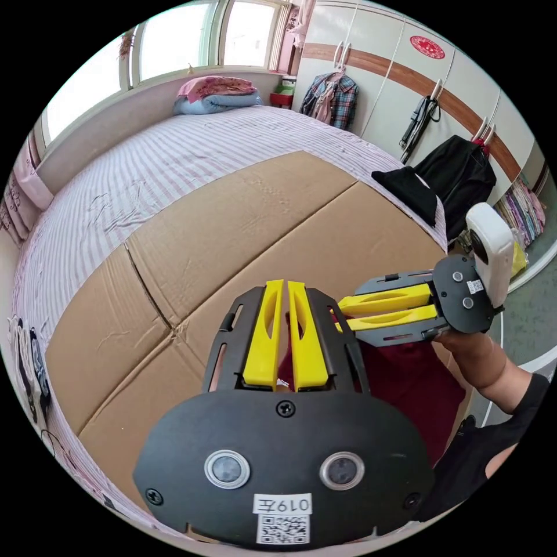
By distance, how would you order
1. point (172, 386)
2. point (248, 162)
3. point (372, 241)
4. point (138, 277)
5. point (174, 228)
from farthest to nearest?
point (248, 162) → point (372, 241) → point (174, 228) → point (138, 277) → point (172, 386)

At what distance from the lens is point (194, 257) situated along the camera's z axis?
0.983 ft

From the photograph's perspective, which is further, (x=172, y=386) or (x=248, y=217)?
(x=248, y=217)

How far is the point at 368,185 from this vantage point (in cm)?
51.2

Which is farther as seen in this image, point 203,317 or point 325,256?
point 325,256

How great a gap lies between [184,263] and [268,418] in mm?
321

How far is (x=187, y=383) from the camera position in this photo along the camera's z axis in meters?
0.21

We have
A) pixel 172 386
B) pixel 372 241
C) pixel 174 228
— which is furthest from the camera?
pixel 372 241

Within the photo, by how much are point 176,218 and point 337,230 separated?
396mm

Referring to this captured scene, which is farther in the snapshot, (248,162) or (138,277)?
(248,162)

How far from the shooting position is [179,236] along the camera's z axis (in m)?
0.31

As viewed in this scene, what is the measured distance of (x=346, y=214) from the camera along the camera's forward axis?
1.347 feet

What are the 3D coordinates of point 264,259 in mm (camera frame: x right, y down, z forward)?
(-32, -45, 319)

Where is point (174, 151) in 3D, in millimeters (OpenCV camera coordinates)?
(-500, -615, 526)

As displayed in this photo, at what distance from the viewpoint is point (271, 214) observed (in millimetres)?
369

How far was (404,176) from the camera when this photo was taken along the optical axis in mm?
598

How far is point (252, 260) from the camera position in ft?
1.03

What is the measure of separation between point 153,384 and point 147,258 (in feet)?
0.83

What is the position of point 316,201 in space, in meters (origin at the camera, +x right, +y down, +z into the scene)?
(0.100, -0.222, 0.416)

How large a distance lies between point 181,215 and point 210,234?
0.347 ft

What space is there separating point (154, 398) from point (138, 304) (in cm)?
17.6

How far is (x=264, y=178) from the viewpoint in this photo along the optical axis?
428 mm

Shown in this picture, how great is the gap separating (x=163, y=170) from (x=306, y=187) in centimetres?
57.1
